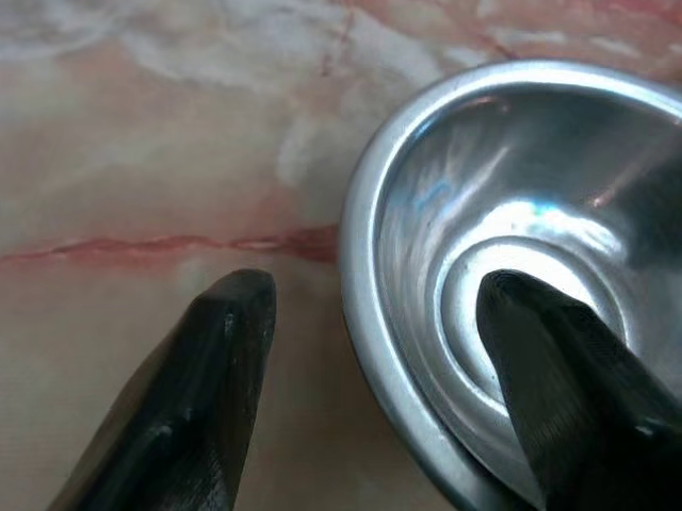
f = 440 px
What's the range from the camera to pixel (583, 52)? Its depth is about 19.6 cm.
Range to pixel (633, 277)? I'd estimate 13.9 cm.
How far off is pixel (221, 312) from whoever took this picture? 7.0 cm, roughly.
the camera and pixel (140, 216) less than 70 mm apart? no
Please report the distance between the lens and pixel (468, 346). I'd estimate 12.7 cm.
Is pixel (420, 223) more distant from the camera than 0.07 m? yes
